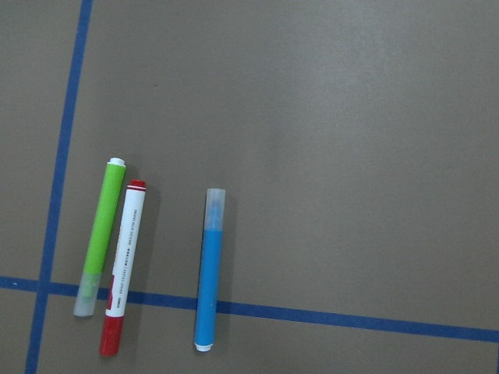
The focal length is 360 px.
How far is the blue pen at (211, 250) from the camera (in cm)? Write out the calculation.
Physical span ≈ 13.3 cm
Opposite edges: (203, 351), (216, 188)
Span in the image = sqrt((216 - 203)^2 + (351 - 188)^2) = 164 px
Depth = focal length * physical span / span in the image = 360 * 13.3 / 164 = 29.2 cm
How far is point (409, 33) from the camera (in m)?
0.327
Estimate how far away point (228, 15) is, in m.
0.332
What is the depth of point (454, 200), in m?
0.313
